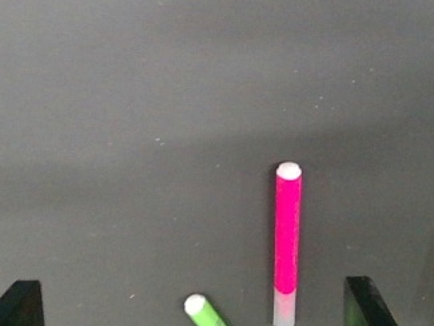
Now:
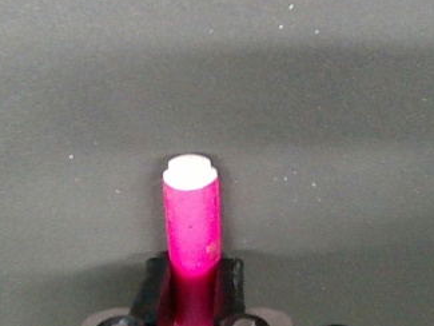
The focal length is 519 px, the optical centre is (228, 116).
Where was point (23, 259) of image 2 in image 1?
[194, 212]
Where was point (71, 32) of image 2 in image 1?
[222, 113]
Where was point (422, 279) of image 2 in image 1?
[384, 218]
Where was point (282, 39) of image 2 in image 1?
[318, 112]
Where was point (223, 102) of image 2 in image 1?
[290, 140]
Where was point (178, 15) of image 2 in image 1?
[271, 104]
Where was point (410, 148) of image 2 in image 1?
[378, 158]
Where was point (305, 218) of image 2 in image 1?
[327, 191]
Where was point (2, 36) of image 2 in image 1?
[191, 115]
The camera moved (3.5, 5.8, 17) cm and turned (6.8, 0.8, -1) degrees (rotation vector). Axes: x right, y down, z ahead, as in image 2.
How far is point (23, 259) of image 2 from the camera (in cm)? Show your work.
In image 1: (194, 212)
Lens distortion: small
With the camera's turn undone = (194, 212) rotated by (-6.8, -0.8, 1) degrees = (183, 277)
Parallax in x = 183 - 23 = 160 px
Pixels from centre = 183 - 228 = -45 px
Depth = (focal length · move right - pixels from centre · move ahead) / parallax = (519 · 3.5 - (-45) · 17) / 160 = (1816.5 - (-765)) / 160 = 2581.5 / 160 = 16.1 cm
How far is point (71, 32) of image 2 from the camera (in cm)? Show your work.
In image 1: (222, 113)
Lens distortion: small
With the camera's turn undone = (222, 113) rotated by (-6.8, -0.8, 1) degrees = (214, 175)
Parallax in x = 214 - 71 = 143 px
Pixels from centre = 214 - 228 = -14 px
Depth = (focal length · move right - pixels from centre · move ahead) / parallax = (519 · 3.5 - (-14) · 17) / 143 = (1816.5 - (-238)) / 143 = 2054.5 / 143 = 14.4 cm
